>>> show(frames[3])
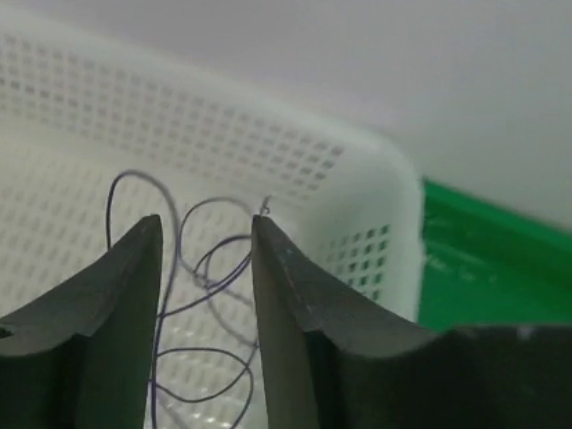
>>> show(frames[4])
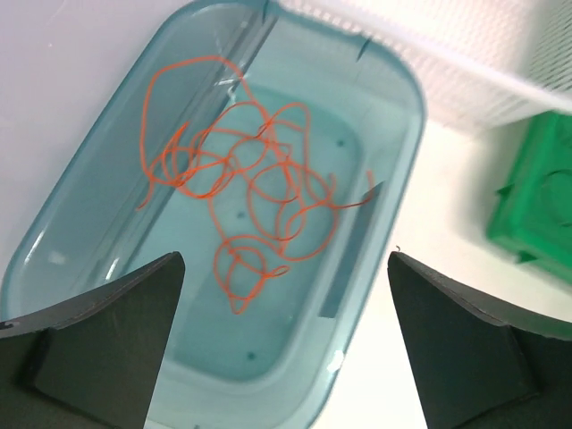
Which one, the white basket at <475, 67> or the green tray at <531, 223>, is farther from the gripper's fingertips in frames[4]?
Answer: green tray
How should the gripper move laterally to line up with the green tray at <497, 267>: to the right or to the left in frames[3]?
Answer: right
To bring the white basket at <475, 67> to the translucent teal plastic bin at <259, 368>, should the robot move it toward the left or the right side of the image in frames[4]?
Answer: left
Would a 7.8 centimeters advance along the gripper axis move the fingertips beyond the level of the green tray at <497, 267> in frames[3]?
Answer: nope
